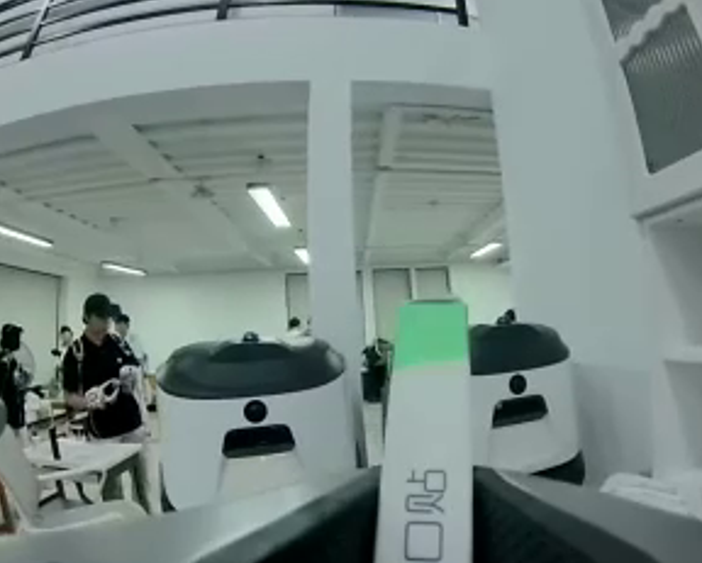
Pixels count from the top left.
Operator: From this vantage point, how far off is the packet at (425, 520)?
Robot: 8.5 cm.
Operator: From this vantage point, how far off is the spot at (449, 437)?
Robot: 9.4 cm.
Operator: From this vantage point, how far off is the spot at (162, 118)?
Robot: 258.3 cm.
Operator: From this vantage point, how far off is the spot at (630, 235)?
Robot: 87.4 cm.
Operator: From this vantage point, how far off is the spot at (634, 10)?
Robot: 46.6 cm.
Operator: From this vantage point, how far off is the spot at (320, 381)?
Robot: 96.4 cm.
